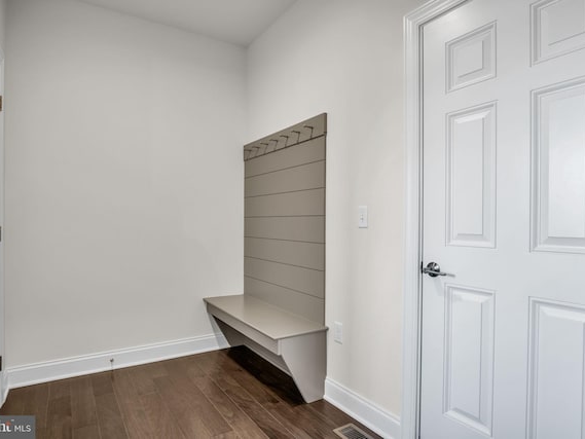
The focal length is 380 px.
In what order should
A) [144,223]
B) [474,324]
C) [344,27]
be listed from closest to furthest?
[474,324] < [344,27] < [144,223]

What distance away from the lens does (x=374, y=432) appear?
79.4 inches

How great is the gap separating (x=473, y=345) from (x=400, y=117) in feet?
3.67

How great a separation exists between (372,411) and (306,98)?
204cm

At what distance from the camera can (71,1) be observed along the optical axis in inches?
109

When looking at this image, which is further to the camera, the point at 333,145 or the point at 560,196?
the point at 333,145

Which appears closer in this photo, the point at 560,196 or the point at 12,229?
the point at 560,196

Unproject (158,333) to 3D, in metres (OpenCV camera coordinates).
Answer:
(-1.09, 0.93, 3.09)

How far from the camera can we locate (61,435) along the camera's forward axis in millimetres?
1966

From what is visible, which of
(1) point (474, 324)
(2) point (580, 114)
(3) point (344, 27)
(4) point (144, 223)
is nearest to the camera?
(2) point (580, 114)

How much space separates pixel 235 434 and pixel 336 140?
1773 millimetres

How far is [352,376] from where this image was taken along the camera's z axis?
222 cm

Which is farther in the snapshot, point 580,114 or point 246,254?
point 246,254

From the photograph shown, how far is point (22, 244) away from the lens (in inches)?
103

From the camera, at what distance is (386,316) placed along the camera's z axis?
78.9 inches

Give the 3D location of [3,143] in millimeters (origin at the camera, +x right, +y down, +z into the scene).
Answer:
(-1851, -487, 2426)

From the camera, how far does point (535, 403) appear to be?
4.57 feet

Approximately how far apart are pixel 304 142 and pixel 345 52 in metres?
0.65

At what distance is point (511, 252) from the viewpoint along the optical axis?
4.80 feet

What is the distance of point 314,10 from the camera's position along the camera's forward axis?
103 inches

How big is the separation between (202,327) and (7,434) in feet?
5.69

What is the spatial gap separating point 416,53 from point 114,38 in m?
2.34

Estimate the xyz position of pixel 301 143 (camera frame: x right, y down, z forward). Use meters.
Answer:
(0.07, -0.55, 2.72)
